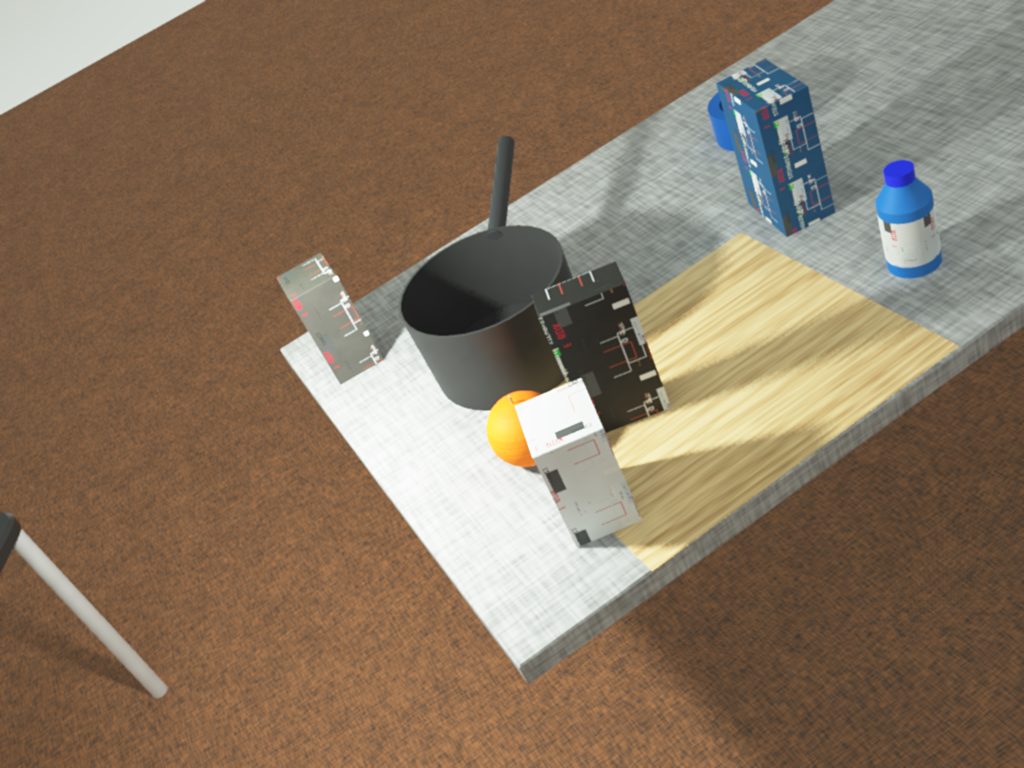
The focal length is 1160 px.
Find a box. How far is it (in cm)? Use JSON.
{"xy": [602, 345], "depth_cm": 116.0}
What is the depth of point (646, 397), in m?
1.208
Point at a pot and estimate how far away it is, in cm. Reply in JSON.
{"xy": [484, 298], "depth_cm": 144.9}
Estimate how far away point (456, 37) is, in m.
3.808
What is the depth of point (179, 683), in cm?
205.0
